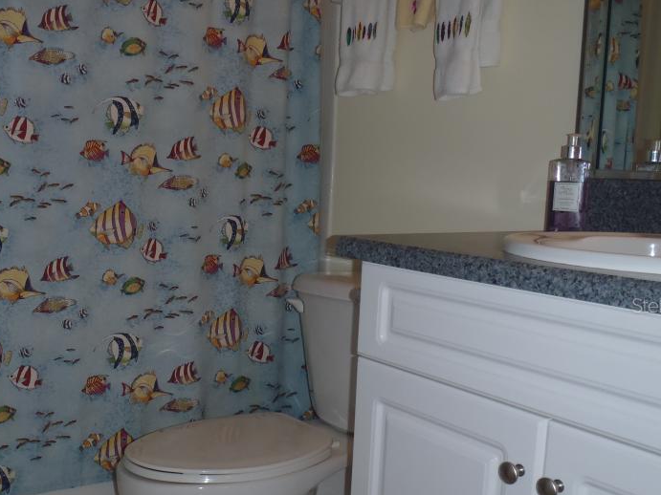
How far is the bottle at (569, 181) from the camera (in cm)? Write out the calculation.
Opposite edges: (571, 133), (564, 231)
Physical size ≈ 17.4 cm
Apparent size = √((571 − 564)² + (231 − 133)²) = 98 px
Focal length ≈ 790 px
Distance = focal length × physical size / apparent size = 790 × 17.4 / 98 = 140.3 cm
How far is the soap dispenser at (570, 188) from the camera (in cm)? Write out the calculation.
Opposite edges: (571, 133), (564, 231)
Physical size ≈ 17.4 cm
Apparent size = √((571 − 564)² + (231 − 133)²) = 98 px
Distance = focal length × physical size / apparent size = 790 × 17.4 / 98 = 140.3 cm
